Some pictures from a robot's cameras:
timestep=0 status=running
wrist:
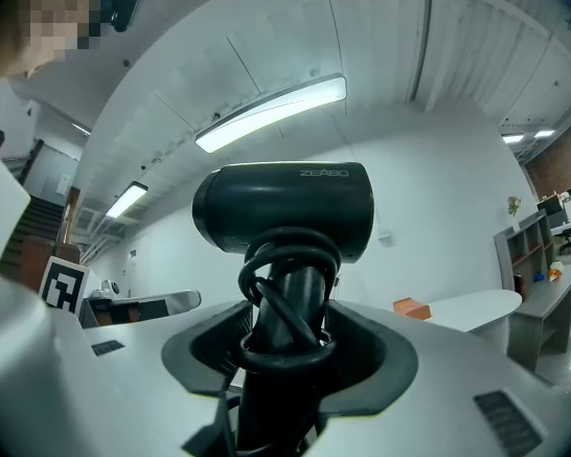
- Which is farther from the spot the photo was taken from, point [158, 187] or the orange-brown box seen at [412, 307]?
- point [158, 187]
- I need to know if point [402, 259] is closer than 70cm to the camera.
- no
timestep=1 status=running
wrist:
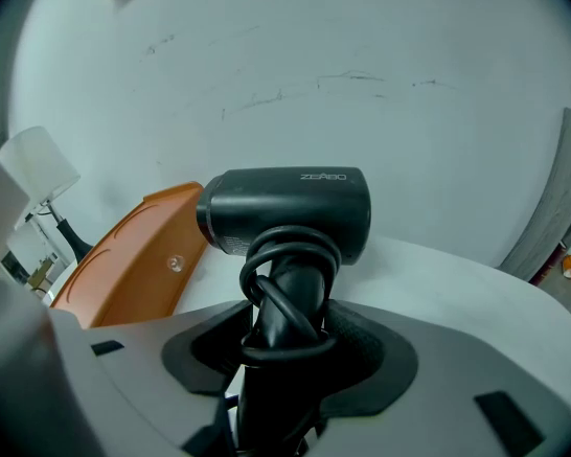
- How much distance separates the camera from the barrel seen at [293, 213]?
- 9.9cm
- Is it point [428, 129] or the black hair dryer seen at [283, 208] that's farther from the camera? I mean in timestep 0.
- point [428, 129]
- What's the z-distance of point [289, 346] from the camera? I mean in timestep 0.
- 7.6cm
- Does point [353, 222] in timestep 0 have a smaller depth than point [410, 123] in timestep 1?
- yes
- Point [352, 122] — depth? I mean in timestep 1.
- 16.8cm
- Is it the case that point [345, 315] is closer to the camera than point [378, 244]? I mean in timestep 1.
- yes
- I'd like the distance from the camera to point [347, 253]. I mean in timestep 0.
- 10.7cm
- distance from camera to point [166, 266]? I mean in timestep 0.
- 180.2cm
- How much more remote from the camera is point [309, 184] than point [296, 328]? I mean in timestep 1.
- 2.7cm
